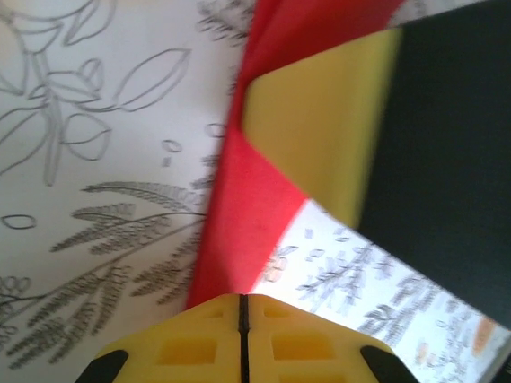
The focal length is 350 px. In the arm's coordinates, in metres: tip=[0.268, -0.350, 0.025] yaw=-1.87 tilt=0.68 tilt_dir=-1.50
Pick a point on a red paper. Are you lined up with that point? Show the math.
Red paper: pixel (243, 209)
Going straight down, the gripper lands at: (224, 295)
Gap right in the image ≈ 0.007 m
Gap up in the image ≈ 0.025 m
Image right, in the arm's axes = (cos(yaw), sin(yaw)) = (cos(-1.87), sin(-1.87)) = (-0.295, -0.956)
Image up, in the arm's axes = (-sin(yaw), cos(yaw)) = (0.956, -0.295)
Move = gap right · image right + gap up · image up = 0.007 · (-0.295, -0.956) + 0.025 · (0.956, -0.295) = (0.022, -0.014) m
Target = tip + move = (0.268, -0.350) + (0.022, -0.014) = (0.290, -0.364) m
Length of the move = √(0.022² + (-0.014)²) = 0.026 m
Lined up (within 0.02 m)? 0.026 ≥ 0.02, so no
